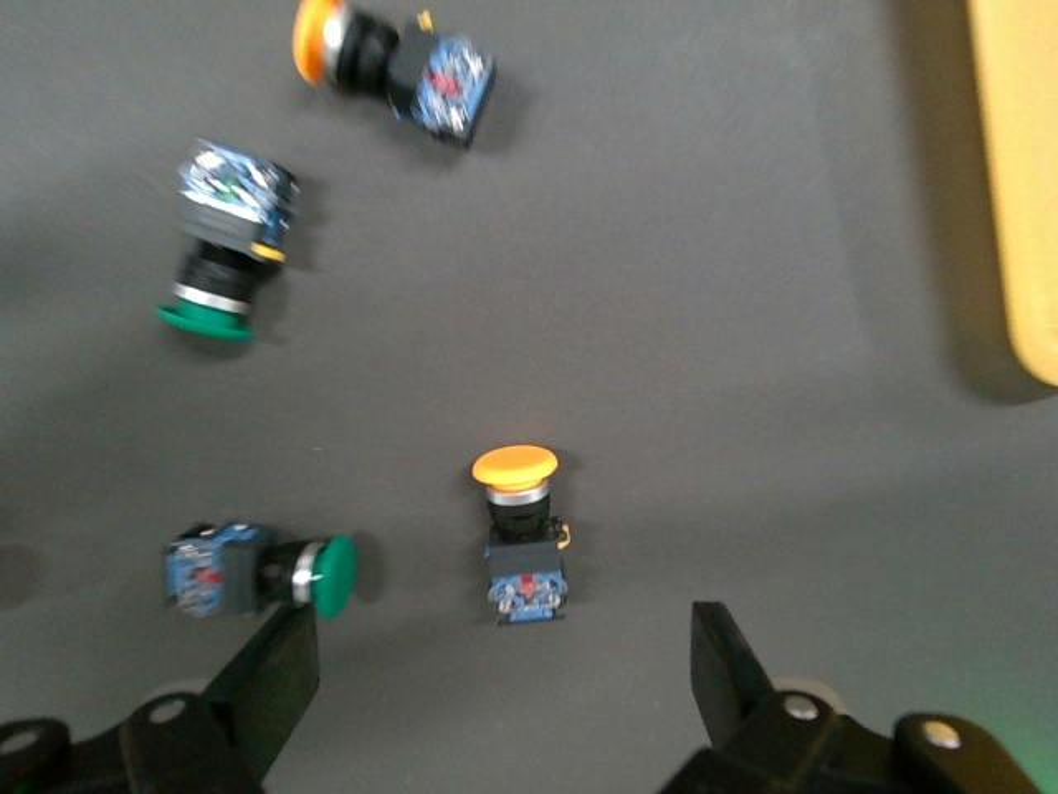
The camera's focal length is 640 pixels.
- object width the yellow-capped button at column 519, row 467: 1.5 inches
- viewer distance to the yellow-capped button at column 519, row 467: 11.4 inches
